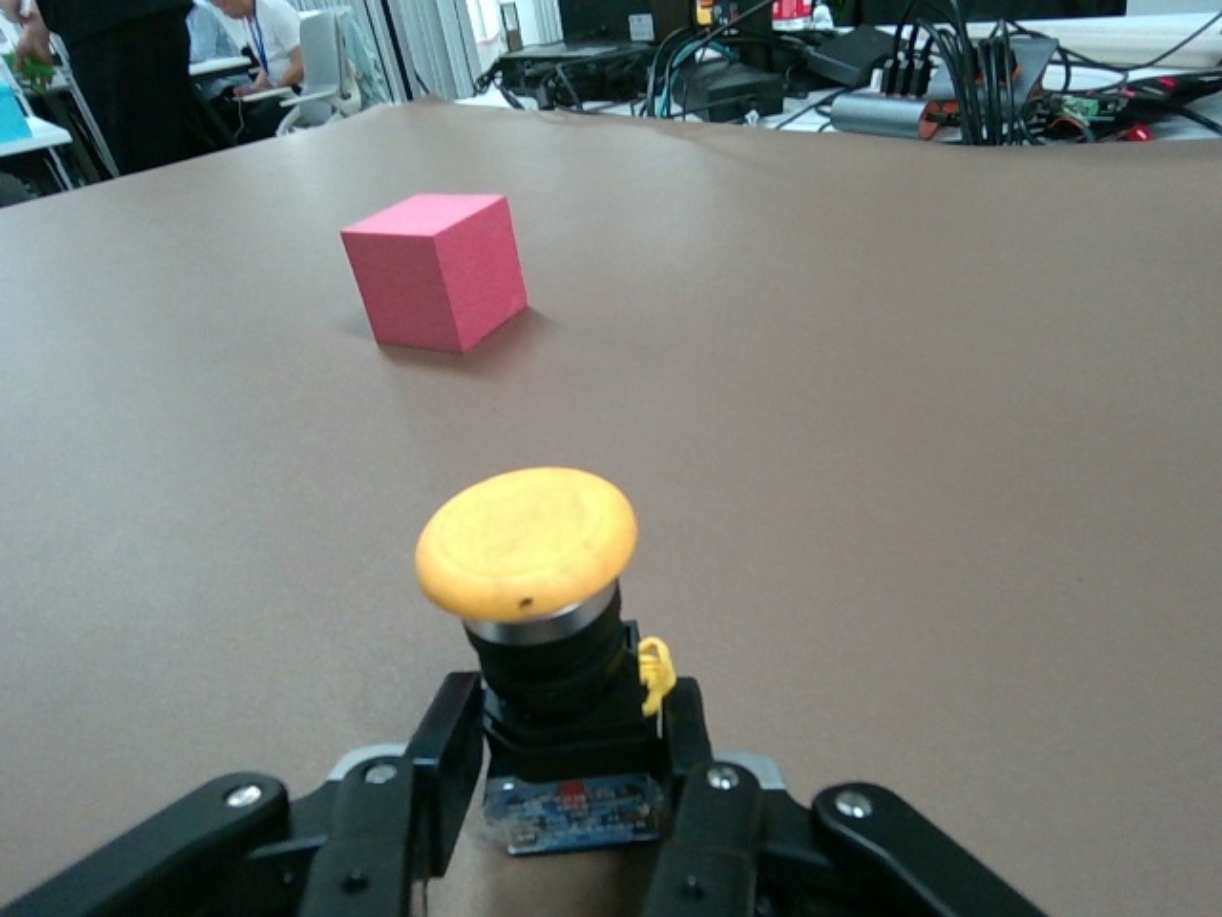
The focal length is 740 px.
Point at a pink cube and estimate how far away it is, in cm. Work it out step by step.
Location: (434, 262)
Endpoints: (363, 298), (516, 248)
Apparent size = sqrt((516 - 363)**2 + (298 - 248)**2) = 161 px
True size ~ 8.0 cm
Distance from the camera = focal length * true size / apparent size = 740 * 8.0 / 161 = 36.8 cm
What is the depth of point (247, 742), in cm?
18.8
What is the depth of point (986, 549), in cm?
21.0
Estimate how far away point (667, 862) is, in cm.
9.0
